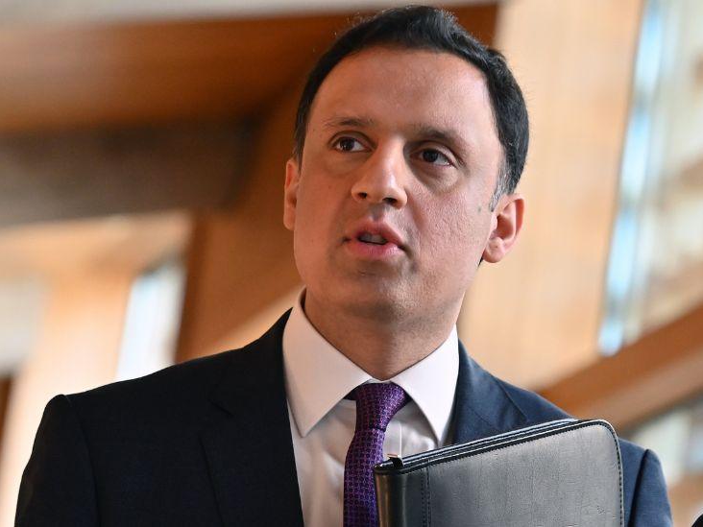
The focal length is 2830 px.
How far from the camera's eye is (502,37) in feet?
33.7

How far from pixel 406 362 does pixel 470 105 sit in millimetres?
364

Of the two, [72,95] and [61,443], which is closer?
[61,443]

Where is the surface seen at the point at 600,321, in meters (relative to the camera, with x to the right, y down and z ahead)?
(0.96, 0.22, 10.91)

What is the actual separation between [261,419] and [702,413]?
5.47m

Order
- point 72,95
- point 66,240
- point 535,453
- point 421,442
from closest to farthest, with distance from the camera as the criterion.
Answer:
point 535,453 → point 421,442 → point 72,95 → point 66,240

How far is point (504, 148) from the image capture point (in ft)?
13.0

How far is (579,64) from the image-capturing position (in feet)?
35.5

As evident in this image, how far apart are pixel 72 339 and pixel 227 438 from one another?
1886 centimetres

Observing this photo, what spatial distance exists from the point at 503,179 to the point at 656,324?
5.25m

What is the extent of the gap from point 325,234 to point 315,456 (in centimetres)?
29

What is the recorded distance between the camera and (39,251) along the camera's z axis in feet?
63.3

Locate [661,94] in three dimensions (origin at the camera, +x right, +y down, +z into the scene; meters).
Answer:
(1.14, -0.62, 10.40)

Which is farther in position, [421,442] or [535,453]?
[421,442]

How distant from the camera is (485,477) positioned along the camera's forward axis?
305 cm

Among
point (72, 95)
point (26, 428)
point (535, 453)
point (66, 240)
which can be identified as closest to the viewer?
point (535, 453)

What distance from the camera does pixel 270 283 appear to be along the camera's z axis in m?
13.5

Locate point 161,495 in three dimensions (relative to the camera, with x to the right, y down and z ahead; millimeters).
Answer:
(-232, 285, 3461)

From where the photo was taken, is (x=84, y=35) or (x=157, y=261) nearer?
(x=84, y=35)

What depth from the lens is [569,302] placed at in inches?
435

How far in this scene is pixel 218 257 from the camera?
15.5 metres

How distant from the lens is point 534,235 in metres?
11.0

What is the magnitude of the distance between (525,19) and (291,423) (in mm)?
6899
